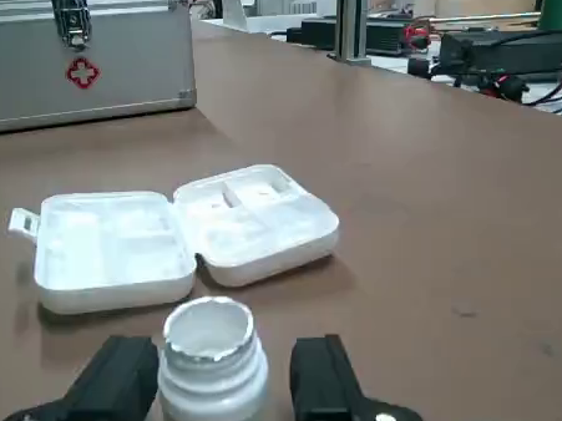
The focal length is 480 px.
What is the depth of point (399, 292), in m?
0.24
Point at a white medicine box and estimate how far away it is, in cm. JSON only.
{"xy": [177, 234], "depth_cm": 27.1}
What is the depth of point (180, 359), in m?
0.13
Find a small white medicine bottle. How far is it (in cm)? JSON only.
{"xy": [211, 391], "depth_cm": 12.9}
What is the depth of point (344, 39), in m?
0.82
